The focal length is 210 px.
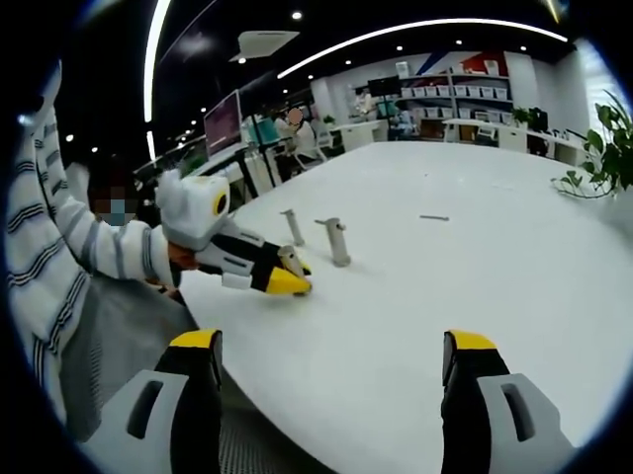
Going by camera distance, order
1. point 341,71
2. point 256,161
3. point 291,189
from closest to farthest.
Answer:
point 291,189
point 256,161
point 341,71

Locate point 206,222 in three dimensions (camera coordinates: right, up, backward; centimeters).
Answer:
(-11.8, 1.8, -18.1)

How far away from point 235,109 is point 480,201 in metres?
0.832

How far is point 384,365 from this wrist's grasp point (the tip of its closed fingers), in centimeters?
7.2

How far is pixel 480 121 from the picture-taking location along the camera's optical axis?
7.259 ft

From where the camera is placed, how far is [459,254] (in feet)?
0.785

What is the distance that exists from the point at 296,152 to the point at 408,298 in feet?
7.760

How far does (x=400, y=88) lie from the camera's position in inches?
111.93

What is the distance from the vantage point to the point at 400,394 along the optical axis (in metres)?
0.127

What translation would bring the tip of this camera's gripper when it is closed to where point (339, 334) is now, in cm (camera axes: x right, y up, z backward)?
(0.9, -3.2, -6.9)

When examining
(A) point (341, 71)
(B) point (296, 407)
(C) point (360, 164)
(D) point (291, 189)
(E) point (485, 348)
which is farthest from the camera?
(A) point (341, 71)

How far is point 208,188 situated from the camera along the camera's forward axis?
0.177 meters

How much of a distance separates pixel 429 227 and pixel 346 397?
271 millimetres

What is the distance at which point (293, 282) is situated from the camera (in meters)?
0.225

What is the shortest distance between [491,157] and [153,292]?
104.4 centimetres

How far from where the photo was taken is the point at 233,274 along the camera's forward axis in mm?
196

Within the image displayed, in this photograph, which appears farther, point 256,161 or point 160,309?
point 256,161

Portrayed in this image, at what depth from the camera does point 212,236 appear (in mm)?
210

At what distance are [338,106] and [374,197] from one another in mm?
5841

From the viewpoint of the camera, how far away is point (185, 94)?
285.6cm

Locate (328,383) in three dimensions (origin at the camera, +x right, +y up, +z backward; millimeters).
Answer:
(2, -124, -151)

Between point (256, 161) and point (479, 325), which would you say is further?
point (256, 161)

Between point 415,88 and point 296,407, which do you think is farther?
point 415,88

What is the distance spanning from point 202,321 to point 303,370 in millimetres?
173

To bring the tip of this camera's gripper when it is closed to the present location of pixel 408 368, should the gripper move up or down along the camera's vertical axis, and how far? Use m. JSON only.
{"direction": "down", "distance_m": 0.048}

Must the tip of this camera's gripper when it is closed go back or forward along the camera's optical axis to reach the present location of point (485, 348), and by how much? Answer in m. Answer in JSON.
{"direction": "back", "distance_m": 0.060}

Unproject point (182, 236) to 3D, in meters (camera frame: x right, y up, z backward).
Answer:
(-0.143, 0.004, -0.173)
